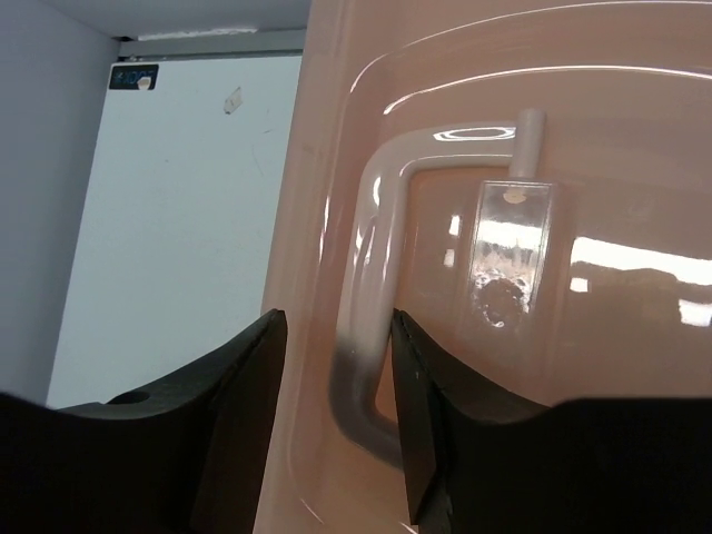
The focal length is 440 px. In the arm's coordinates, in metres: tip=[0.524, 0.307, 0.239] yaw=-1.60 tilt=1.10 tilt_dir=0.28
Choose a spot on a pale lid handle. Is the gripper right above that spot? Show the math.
Pale lid handle: at (365, 334)
Going straight down, the gripper lands at: (337, 322)
Offset right in the image ~ 0.011 m
Offset up in the image ~ -0.004 m
Image right, in the arm's axes = (cos(yaw), sin(yaw)) = (cos(-1.60), sin(-1.60)) = (-0.029, -1.000)
Image up, in the arm's axes = (-sin(yaw), cos(yaw)) = (1.000, -0.029)
Move = offset right * image right + offset up * image up = 0.011 * (-0.029, -1.000) + (-0.004) * (1.000, -0.029) = (-0.004, -0.011) m
New position = tip + move = (0.524, 0.307) + (-0.004, -0.011) = (0.520, 0.296) m
Distance to move = sqrt((-0.004)**2 + (-0.011)**2) = 0.012 m
Lined up (within 0.02 m)? 0.012 < 0.02, so yes
